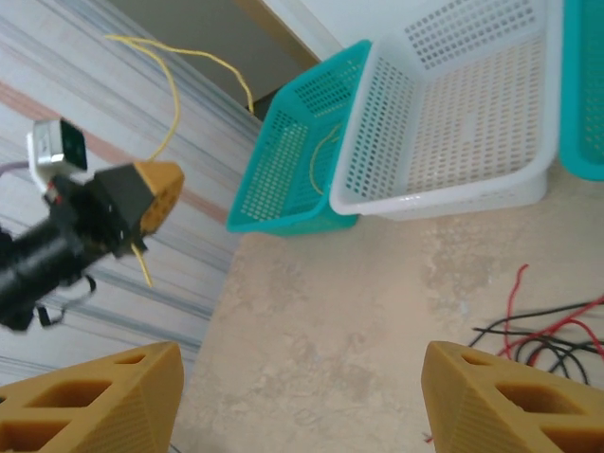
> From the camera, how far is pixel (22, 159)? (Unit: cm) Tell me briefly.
Along the camera's viewing axis, pixel (22, 159) is 65.4 cm out.
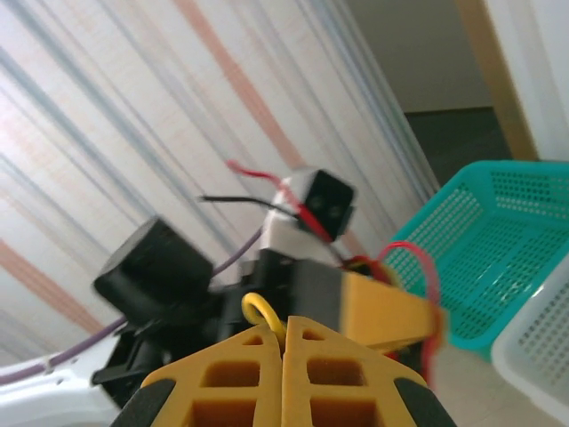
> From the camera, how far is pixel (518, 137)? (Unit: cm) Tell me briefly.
Along the camera's viewing axis, pixel (518, 137) is 67.3 cm out.
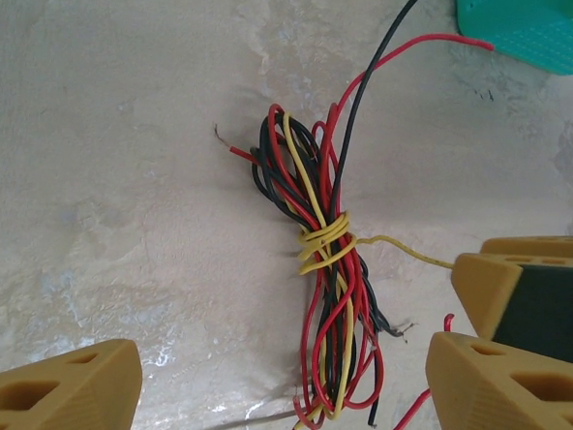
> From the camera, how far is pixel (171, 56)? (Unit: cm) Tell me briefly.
Along the camera's viewing axis, pixel (171, 56) is 20.3 cm out.
